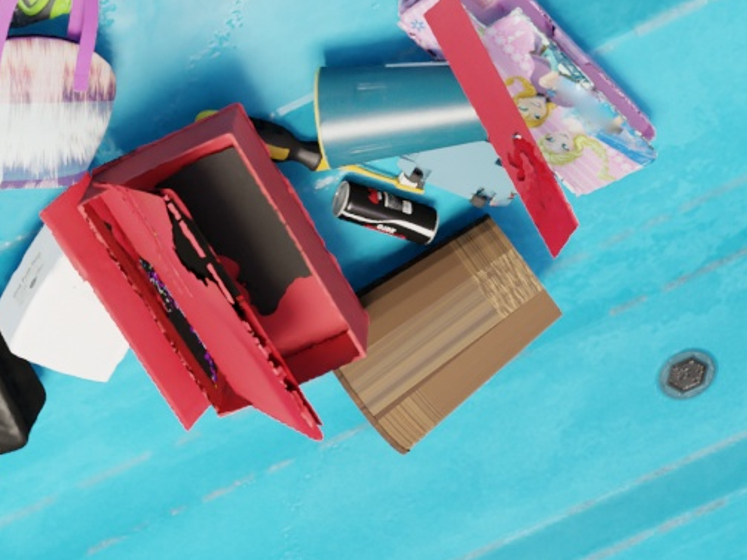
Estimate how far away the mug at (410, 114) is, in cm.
100.5
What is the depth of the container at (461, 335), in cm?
108.9
